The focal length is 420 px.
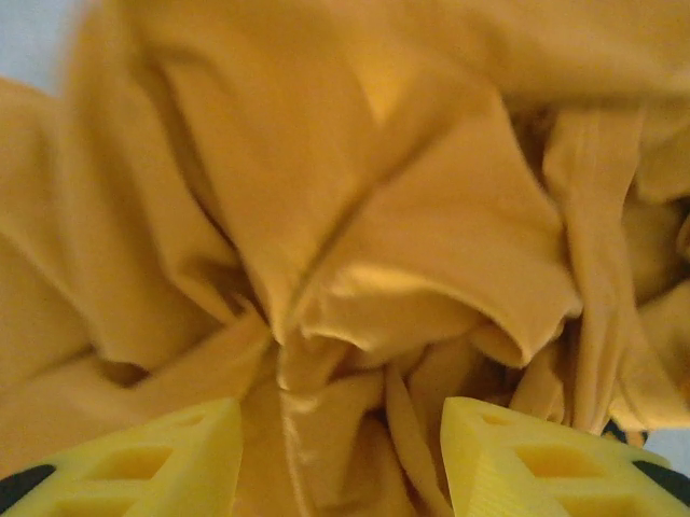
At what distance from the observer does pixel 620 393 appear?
6.95 inches

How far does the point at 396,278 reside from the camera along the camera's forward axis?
126 mm

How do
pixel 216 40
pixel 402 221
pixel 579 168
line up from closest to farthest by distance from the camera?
pixel 216 40
pixel 402 221
pixel 579 168

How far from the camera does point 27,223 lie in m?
0.129

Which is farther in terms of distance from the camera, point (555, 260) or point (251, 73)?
point (555, 260)

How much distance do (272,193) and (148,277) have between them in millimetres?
44

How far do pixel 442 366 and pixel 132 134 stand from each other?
0.128 m

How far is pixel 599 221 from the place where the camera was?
0.157m

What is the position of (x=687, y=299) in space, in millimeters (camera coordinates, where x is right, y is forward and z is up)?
(164, 197, -19)

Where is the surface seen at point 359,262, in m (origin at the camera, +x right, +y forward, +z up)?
(0.006, 0.126, -0.001)

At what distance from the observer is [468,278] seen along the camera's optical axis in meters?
0.129

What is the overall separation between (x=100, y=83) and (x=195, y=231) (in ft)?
0.151

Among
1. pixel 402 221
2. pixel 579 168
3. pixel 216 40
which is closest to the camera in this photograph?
pixel 216 40

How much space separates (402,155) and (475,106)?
1.18 inches

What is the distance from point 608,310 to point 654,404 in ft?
0.188

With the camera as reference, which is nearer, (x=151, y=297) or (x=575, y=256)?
(x=151, y=297)

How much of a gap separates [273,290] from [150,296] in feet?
0.120

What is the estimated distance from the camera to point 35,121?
137 mm

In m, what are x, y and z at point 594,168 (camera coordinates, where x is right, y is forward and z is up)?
(0.094, 0.154, 0.034)

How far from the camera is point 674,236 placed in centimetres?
20.4

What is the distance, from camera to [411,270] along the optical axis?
125 mm

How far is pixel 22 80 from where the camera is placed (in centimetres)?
17.0
